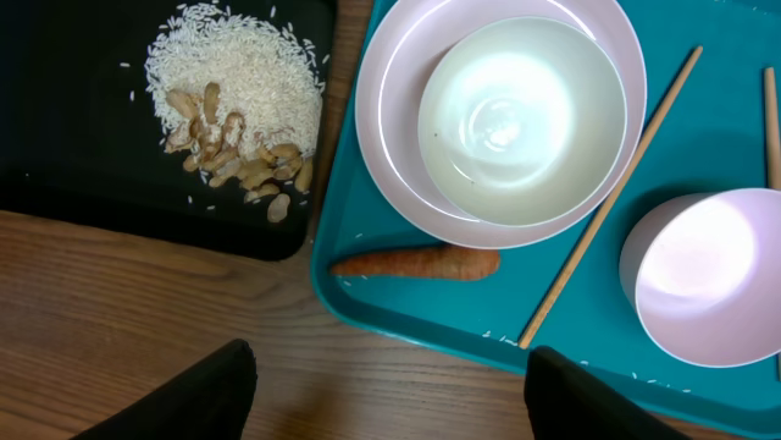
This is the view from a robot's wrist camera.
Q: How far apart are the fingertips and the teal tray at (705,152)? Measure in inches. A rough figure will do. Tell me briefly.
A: Roughly 12 inches.
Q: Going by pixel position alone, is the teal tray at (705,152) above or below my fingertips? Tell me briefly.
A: In the photo, the teal tray at (705,152) is above the fingertips.
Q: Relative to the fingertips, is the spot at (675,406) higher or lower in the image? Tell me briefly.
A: The spot at (675,406) is lower in the image.
